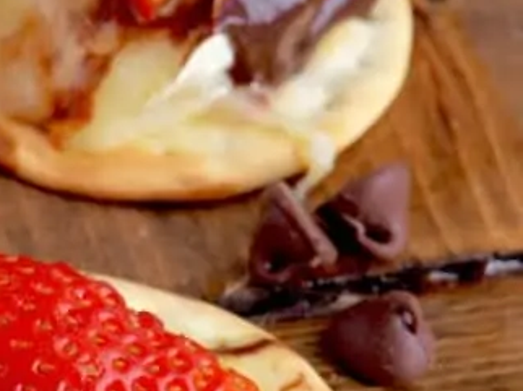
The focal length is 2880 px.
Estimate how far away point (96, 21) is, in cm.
31.3
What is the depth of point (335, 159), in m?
0.32
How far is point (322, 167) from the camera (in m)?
0.32
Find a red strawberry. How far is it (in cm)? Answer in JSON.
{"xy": [43, 377], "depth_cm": 27.2}
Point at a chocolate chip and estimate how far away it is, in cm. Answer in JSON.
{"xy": [382, 341], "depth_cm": 30.0}
